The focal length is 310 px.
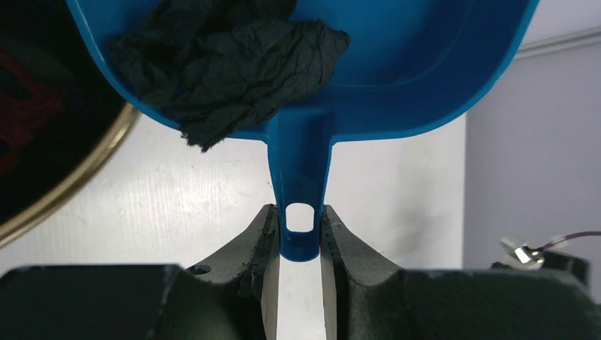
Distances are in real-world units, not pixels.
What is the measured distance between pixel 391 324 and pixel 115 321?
0.036 meters

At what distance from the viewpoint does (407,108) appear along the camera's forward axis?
0.327 feet

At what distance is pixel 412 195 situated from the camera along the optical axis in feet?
2.330

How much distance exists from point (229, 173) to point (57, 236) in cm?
19.9

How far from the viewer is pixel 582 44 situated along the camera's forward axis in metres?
0.614

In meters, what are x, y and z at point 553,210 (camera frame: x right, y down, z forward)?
(0.579, 0.087, 0.708)

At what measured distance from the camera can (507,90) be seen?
735mm

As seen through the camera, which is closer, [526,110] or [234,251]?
[234,251]

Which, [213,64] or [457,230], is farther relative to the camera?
[457,230]

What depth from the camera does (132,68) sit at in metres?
0.082

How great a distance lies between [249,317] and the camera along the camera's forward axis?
0.067m

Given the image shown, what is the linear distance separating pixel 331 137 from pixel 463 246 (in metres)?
0.928

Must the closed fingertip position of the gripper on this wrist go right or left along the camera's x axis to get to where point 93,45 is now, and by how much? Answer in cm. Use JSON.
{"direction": "left", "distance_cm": 5.3}

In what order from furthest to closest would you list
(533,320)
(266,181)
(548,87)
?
(548,87) → (266,181) → (533,320)

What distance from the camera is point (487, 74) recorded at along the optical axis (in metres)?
0.083

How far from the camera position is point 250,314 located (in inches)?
2.68

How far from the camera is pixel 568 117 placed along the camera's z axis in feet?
2.151

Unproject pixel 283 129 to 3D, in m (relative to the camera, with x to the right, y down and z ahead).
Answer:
(-0.007, -0.014, 0.102)

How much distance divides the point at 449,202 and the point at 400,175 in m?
0.236

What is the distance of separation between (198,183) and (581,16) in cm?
79.3

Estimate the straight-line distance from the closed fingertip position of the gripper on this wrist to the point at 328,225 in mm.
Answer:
38

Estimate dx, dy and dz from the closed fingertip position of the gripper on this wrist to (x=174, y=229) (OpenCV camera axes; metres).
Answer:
(-0.161, 0.051, 0.233)

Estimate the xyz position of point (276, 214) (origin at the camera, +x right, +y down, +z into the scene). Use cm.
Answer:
(-1.1, 1.7, 12.5)

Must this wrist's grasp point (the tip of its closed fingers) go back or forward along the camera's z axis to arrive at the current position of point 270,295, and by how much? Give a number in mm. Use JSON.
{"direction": "back", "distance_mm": 45}

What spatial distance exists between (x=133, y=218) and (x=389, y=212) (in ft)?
1.597

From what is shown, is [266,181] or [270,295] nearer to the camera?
[270,295]

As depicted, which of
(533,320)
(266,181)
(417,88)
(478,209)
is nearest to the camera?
(533,320)
